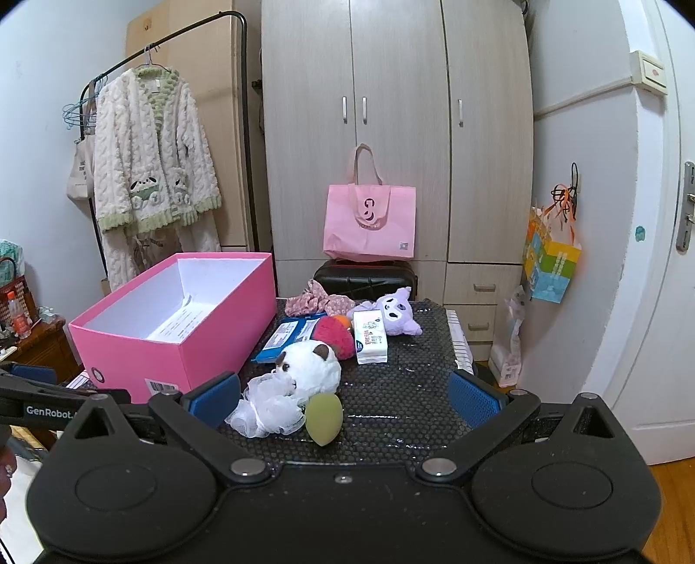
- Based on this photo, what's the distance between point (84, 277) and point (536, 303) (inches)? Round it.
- around 82 inches
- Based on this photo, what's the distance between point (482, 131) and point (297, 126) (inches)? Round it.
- around 27 inches
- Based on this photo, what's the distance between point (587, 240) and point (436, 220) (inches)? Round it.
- around 23 inches
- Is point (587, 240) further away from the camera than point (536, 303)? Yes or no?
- no
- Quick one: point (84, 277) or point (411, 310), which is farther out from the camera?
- point (84, 277)
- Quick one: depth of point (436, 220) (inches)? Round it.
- around 46 inches
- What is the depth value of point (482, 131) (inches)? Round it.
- around 40 inches
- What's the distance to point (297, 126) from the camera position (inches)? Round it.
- around 43 inches
